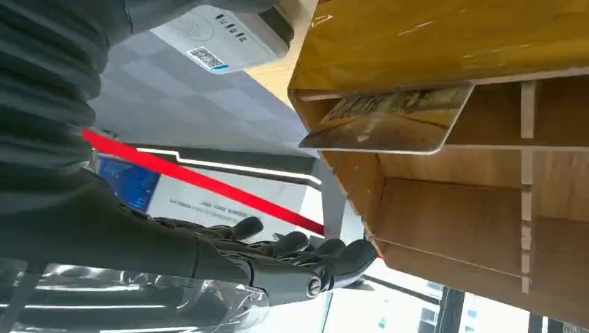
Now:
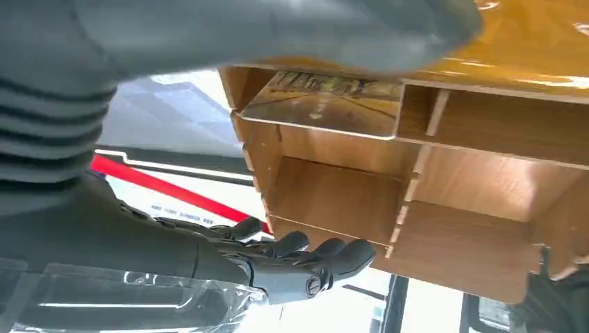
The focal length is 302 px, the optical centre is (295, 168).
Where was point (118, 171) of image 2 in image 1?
[172, 171]
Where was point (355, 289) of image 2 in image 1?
[407, 291]
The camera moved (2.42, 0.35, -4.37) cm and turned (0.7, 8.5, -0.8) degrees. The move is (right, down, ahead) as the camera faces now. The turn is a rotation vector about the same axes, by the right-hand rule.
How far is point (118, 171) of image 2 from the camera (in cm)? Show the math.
Same point in image 1: (172, 171)
Lens distortion: small
Without the rotation = (172, 171) rotated by (-0.7, -8.5, 0.8) degrees = (116, 173)
Shift in x = 116 - 118 = -2 px, too small to triangulate
Depth by eye ≈ 80.3 cm
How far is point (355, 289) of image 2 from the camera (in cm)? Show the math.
Same point in image 1: (407, 291)
Lens distortion: small
Without the rotation = (407, 291) rotated by (-0.7, -8.5, 0.8) degrees = (357, 291)
Shift in x = 357 - 355 = 2 px, too small to triangulate
Depth by eye ≈ 345.3 cm
